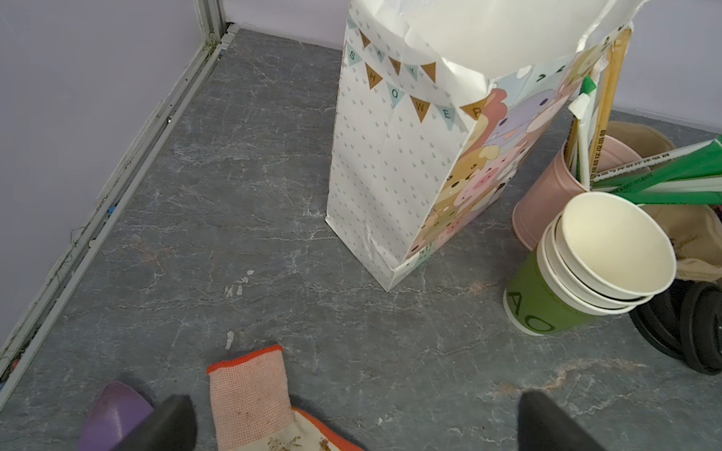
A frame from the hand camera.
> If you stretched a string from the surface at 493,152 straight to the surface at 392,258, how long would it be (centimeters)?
14.2 cm.
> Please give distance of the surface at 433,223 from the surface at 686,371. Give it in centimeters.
33.6 cm.
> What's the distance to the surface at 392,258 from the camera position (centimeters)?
35.6 cm.
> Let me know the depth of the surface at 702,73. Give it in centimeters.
59.8 cm.
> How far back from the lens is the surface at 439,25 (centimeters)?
33.7 cm.
